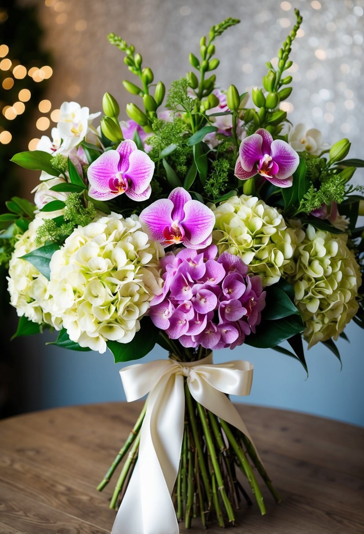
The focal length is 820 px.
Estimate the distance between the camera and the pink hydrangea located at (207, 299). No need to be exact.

106cm or so.

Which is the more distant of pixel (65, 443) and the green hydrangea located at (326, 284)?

Pixel (65, 443) is further.

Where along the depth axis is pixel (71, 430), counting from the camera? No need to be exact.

Around 158cm.

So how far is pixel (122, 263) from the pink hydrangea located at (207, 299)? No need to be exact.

It comes to 12cm.

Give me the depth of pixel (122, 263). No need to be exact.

105cm.

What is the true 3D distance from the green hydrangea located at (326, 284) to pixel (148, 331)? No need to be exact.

Roughly 25cm in a straight line.

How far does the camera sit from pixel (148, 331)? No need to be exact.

I'd estimate 112cm.

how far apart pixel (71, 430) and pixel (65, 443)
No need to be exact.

About 7cm apart.

